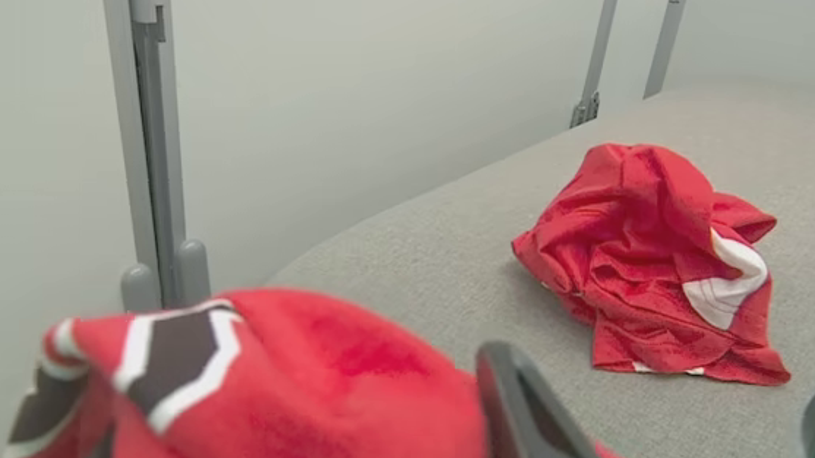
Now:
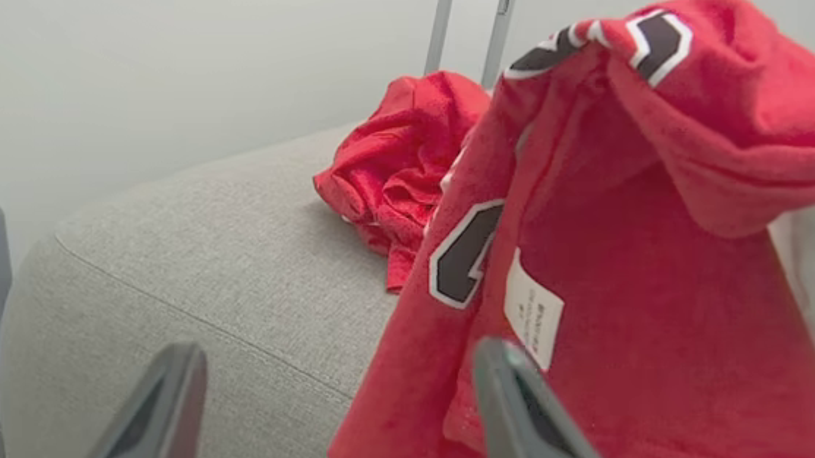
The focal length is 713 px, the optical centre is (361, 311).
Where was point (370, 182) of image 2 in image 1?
[576, 258]
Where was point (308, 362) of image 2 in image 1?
hidden
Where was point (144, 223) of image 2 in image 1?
[353, 286]
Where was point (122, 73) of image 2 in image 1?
[305, 109]
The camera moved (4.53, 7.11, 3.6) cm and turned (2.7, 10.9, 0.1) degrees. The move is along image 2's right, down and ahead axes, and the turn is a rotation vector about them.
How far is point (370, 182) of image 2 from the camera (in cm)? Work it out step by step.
In image 1: (576, 258)
Lens distortion: small
With the camera's turn undone = (576, 258) rotated by (-2.7, -10.9, -0.1) degrees = (434, 293)
Shift in y = 293 − 182 = 111 px
Pixels from centre = 293 − 311 = -18 px
Depth = (focal length × move down − pixels from centre × move ahead) / shift = (713 × 7.11 − (-18) × 3.6) / 111 = (5069.43 − (-64.8)) / 111 = 5134.23 / 111 = 46.3 cm
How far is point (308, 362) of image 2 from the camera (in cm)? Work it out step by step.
In image 1: hidden, so can't triangulate
Estimated depth ≈ 40.8 cm
